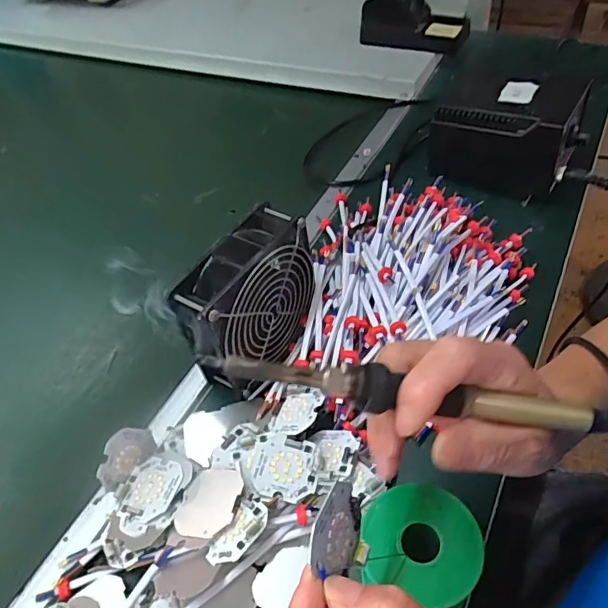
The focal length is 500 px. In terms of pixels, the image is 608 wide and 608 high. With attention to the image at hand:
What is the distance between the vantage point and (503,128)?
518 millimetres

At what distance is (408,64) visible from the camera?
82.6 cm

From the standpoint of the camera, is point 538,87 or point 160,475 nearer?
point 160,475

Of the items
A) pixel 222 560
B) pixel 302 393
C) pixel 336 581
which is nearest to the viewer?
pixel 336 581

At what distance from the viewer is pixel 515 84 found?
54.4 cm

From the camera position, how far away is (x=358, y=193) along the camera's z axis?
0.610m

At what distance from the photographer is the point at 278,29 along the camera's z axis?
107.9cm

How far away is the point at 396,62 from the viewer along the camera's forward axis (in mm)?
827

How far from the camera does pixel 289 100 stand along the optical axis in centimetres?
81.1

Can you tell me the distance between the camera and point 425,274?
17.35 inches

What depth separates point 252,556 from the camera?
1.069 ft

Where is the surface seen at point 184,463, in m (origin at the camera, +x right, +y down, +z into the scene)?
(-0.088, 0.118, 0.370)

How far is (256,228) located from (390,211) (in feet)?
0.528

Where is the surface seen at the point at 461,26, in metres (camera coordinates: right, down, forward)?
(0.237, -0.412, 0.766)

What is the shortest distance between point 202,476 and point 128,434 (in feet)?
0.211

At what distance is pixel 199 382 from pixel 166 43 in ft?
3.464

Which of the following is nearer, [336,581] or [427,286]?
[336,581]

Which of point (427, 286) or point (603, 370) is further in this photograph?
point (427, 286)

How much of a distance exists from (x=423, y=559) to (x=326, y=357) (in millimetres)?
184

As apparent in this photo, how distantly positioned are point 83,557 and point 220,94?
73.4cm

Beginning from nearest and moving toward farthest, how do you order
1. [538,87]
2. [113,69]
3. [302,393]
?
[302,393] < [538,87] < [113,69]

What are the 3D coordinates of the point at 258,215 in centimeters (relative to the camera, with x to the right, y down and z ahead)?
(-3.6, -7.0, 41.3)

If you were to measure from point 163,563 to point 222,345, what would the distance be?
0.494 ft
